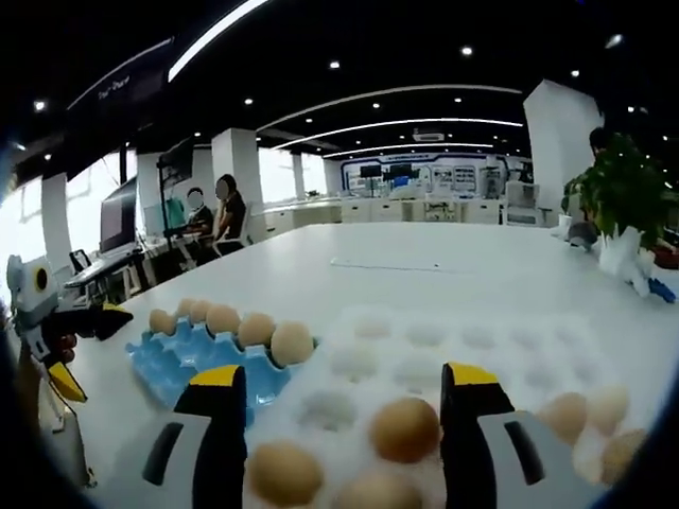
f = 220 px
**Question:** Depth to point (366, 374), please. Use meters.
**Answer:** The depth is 0.156 meters.

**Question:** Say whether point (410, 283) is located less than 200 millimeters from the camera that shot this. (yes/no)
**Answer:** No.

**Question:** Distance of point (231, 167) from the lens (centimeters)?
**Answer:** It's roughly 370.4 centimeters from the lens.

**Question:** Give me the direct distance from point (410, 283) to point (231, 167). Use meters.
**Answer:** It comes to 4.467 meters.

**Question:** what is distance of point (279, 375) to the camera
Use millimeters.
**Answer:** Close to 164 millimeters.

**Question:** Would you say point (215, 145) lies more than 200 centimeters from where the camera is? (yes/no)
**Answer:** Yes.

